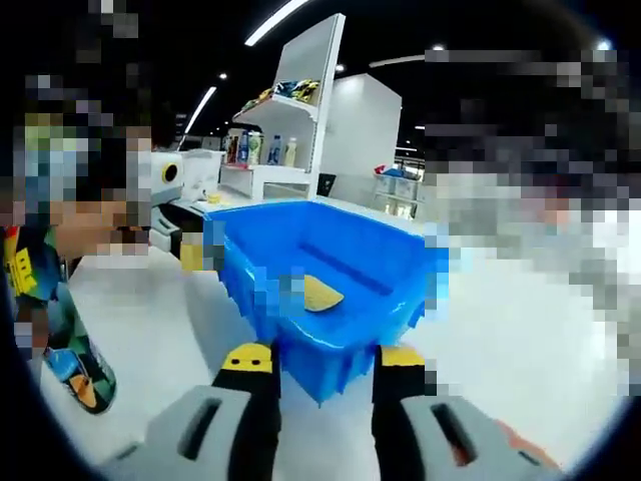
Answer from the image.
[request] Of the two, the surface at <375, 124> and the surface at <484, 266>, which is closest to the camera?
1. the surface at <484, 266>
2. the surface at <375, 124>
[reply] 1. the surface at <484, 266>
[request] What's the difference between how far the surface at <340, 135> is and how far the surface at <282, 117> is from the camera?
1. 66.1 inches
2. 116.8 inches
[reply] 1. 66.1 inches
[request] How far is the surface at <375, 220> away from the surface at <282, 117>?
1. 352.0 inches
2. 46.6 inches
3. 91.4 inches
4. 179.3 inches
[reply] 2. 46.6 inches
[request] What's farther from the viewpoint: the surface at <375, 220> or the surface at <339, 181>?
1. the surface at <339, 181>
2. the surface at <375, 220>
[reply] 1. the surface at <339, 181>
